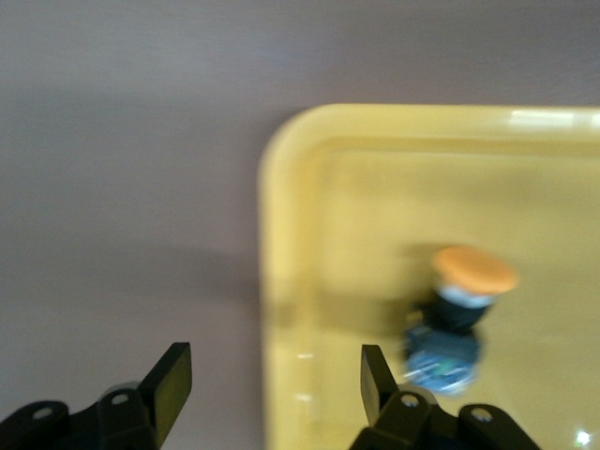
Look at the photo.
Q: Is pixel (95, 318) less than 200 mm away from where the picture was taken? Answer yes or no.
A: no
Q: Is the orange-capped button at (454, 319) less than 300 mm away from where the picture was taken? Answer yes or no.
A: yes
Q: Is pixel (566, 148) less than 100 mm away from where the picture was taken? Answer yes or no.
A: no
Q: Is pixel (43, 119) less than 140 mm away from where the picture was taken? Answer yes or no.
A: no
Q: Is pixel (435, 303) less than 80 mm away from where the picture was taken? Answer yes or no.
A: no
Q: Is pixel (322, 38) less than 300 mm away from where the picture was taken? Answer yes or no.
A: yes
